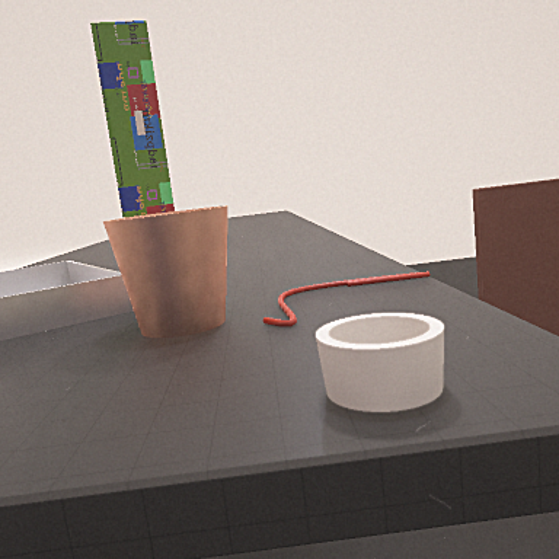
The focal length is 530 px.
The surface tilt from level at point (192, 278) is 81 deg.
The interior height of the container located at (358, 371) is 21mm.
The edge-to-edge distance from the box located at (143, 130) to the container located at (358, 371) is 262mm.
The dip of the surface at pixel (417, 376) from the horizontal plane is 85 deg.
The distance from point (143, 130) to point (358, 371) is 331mm.
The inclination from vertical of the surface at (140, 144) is 0 deg.
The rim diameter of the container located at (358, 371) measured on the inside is 40mm.
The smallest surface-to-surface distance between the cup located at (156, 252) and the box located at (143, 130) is 70mm.
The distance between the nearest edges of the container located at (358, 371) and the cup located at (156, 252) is 124mm.
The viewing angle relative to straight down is 80 deg.
